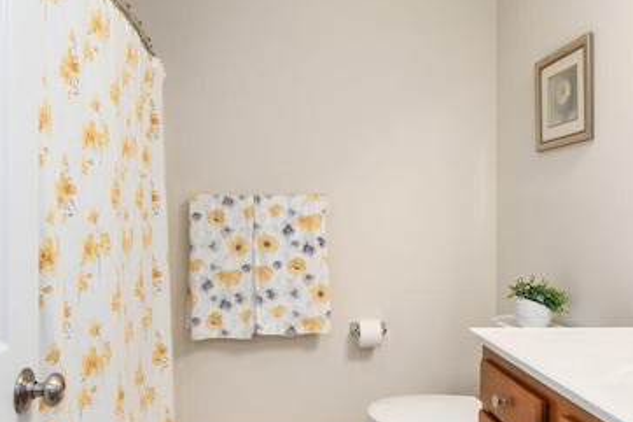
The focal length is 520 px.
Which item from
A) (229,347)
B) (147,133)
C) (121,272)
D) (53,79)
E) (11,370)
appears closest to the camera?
(11,370)

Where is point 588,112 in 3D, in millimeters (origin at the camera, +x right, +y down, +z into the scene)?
(910, -327, 1796)

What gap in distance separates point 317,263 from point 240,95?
88cm

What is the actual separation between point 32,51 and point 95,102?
2.18 ft

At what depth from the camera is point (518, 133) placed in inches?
92.5

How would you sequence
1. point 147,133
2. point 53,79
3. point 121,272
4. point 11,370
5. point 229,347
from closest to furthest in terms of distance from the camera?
point 11,370
point 53,79
point 121,272
point 147,133
point 229,347

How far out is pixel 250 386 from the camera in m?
2.46

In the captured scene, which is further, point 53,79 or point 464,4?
point 464,4

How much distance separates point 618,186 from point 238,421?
6.16 feet

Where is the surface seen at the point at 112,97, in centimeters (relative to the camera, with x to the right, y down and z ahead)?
(-64, -35, 159)

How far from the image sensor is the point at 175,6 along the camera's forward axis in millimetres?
2454

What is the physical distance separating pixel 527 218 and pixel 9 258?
6.65 ft

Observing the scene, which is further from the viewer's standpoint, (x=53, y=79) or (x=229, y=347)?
(x=229, y=347)

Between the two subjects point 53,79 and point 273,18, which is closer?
point 53,79

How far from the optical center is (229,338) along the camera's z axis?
96.1 inches

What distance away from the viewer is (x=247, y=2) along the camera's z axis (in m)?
2.48

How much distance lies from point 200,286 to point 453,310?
4.04 feet

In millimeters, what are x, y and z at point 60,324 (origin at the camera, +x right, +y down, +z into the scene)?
(-615, 273, 1194)

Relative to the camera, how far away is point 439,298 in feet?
8.29

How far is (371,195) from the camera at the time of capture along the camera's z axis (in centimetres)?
252

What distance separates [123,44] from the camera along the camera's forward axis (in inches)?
67.8

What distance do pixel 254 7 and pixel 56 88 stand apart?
1.43 metres

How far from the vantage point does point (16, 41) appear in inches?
29.9
